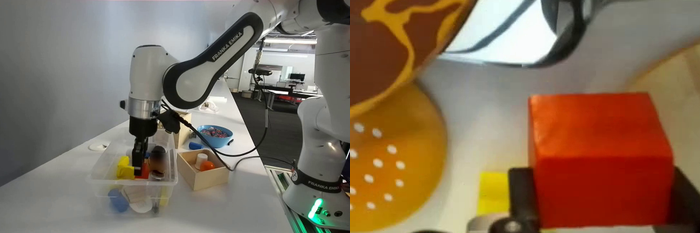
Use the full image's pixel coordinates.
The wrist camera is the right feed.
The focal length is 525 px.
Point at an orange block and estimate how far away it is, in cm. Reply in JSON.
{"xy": [602, 162], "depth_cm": 15.0}
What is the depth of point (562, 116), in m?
0.165
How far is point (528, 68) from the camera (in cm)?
19.8
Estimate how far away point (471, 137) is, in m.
0.210
